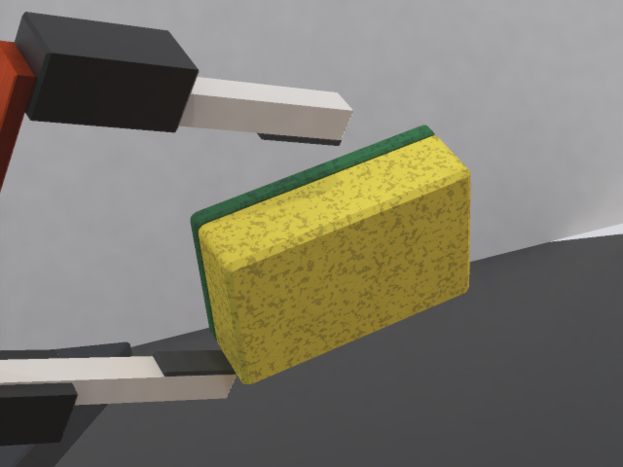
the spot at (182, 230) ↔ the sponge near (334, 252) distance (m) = 3.7
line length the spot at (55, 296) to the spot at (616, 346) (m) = 1.6
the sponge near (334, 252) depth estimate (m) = 0.4
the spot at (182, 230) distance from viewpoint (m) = 4.1
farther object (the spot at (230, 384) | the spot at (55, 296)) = spot at (55, 296)
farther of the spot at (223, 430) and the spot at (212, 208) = spot at (223, 430)
